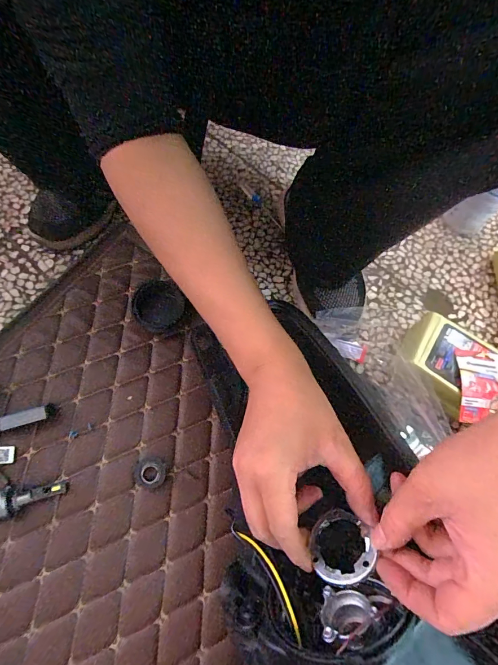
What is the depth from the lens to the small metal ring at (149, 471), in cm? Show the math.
Edge pixels: (134, 473), (167, 473)
Real size across the line of sight ≈ 3.8 cm
Size in pixels = 167 − 134 = 33 px
Focal length ≈ 350 px
Depth = focal length × real size / size in pixels = 350 × 3.8 / 33 = 40.3 cm
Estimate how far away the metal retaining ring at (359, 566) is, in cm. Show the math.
Edge pixels: (343, 509), (343, 587)
Real size across the line of sight ≈ 5.7 cm
Size in pixels = 587 − 509 = 78 px
Depth = focal length × real size / size in pixels = 350 × 5.7 / 78 = 25.6 cm
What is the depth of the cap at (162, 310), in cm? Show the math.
Edge pixels: (130, 307), (187, 307)
Real size across the line of sight ≈ 7.9 cm
Size in pixels = 187 − 130 = 57 px
Depth = focal length × real size / size in pixels = 350 × 7.9 / 57 = 48.5 cm
